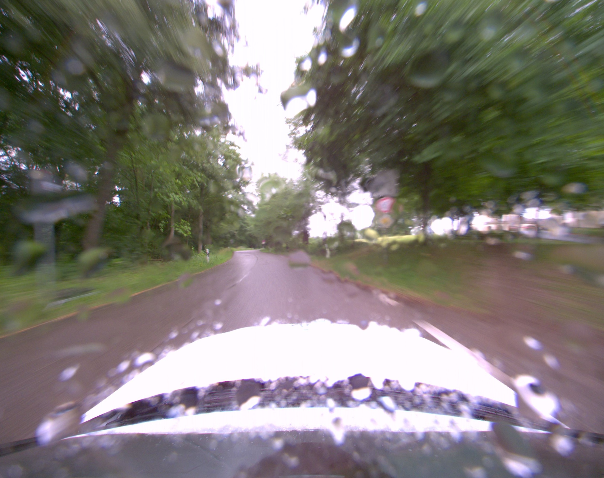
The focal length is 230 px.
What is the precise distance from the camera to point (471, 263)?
6.62 m

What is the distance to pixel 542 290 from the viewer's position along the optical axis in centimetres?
490

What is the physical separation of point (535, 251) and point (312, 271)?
299 inches

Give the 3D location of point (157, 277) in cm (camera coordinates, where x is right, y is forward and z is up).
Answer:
(-544, 829, -144)

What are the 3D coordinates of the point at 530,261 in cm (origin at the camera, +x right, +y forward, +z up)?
(588, 592, -63)

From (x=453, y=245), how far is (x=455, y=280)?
122 inches

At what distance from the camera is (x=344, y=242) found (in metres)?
18.3

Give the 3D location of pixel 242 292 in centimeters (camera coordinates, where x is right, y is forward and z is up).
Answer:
(-186, 656, -156)

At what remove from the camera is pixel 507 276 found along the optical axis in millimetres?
5702

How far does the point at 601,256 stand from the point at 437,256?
141 inches

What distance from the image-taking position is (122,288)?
6628 mm

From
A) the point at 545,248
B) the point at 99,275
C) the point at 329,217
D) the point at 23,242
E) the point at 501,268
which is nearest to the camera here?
the point at 501,268

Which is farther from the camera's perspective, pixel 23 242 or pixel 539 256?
pixel 23 242

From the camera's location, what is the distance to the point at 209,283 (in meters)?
8.01

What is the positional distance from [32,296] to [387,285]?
8225 mm

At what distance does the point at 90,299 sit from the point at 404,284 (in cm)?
817

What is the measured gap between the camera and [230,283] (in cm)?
782

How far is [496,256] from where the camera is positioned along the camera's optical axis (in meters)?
6.84

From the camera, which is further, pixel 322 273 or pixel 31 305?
pixel 322 273

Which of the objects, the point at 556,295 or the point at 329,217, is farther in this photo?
the point at 329,217

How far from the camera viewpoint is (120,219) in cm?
1370

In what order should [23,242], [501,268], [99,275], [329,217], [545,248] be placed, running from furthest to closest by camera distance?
[329,217]
[23,242]
[99,275]
[545,248]
[501,268]

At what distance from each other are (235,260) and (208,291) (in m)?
11.2
